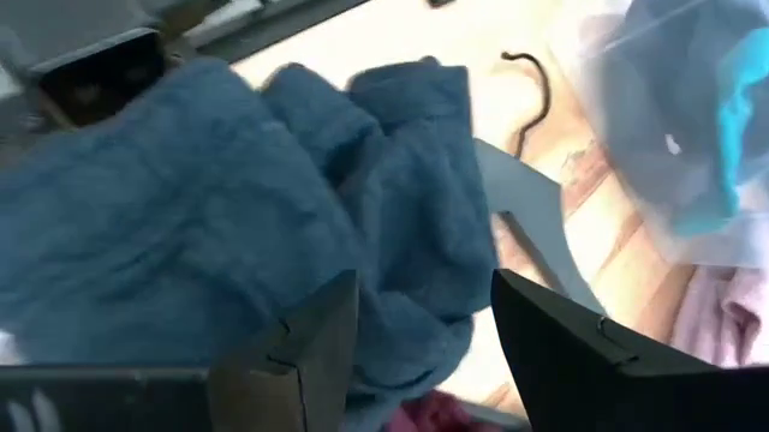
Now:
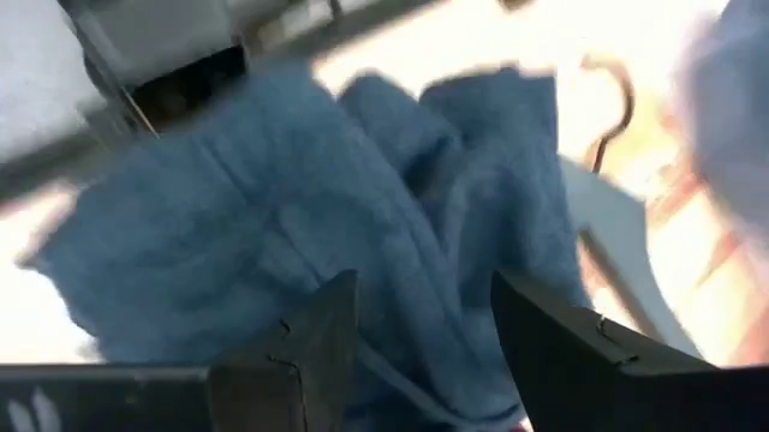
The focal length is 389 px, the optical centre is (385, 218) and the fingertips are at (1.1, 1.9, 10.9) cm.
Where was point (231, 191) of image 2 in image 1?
[151, 184]
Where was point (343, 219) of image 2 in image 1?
[265, 210]
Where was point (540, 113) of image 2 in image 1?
[454, 102]
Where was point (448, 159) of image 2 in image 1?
[369, 148]
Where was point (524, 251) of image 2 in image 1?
[440, 234]
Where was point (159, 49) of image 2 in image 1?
[68, 43]
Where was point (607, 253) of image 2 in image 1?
[525, 233]
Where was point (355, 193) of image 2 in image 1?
[276, 185]
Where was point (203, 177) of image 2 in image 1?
[122, 171]
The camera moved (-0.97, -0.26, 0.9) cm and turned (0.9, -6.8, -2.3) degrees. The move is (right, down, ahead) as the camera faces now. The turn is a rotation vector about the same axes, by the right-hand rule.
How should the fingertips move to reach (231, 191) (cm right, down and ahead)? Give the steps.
Same point in image 1: (151, 184)
Lens distortion: small
Without the rotation = (151, 184) rotated by (-0.9, 6.8, 2.3) degrees = (211, 184)
Shift in x = 211 − 231 = -20 px
Pixels from centre = 211 − 385 = -174 px
Depth = (focal length × move right − pixels from centre × move ahead) / shift = (389 × (-0.97) − (-174) × 0.9) / (-20) = (-377.33 − (-156.6)) / (-20) = -220.73 / (-20) = 11.0 cm
Right of the camera = (x − centre x) × depth / focal length = (231 − 385) × 11.0 / 389 = -4.4 cm
Down from the camera = (y − centre y) × depth / focal length = (191 − 218) × 11.0 / 389 = -0.8 cm
From the fingertips = (right, down, depth) − fingertips = (-4.4, -0.8, 11.0) − (1.1, 1.9, 10.9) = (-5.5, -2.7, 0.1) cm
If I closed now, would that point be between the fingertips? no
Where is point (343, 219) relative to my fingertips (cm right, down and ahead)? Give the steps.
Same point in image 1: (265, 210)
Lens distortion: small
Without the rotation = (265, 210) rotated by (-0.9, 6.8, 2.3) degrees = (314, 212)
Shift in x = 314 − 343 = -29 px
Pixels from centre = 314 − 385 = -71 px
Depth = (focal length × move right − pixels from centre × move ahead) / shift = (389 × (-0.97) − (-71) × 0.9) / (-29) = (-377.33 − (-63.9)) / (-29) = -313.43 / (-29) = 10.8 cm
Right of the camera = (x − centre x) × depth / focal length = (343 − 385) × 10.8 / 389 = -1.2 cm
Down from the camera = (y − centre y) × depth / focal length = (219 − 218) × 10.8 / 389 = 0.0 cm
From the fingertips = (right, down, depth) − fingertips = (-1.2, 0.0, 10.8) − (1.1, 1.9, 10.9) = (-2.3, -1.9, -0.1) cm
If I closed now, would that point be between the fingertips? maybe
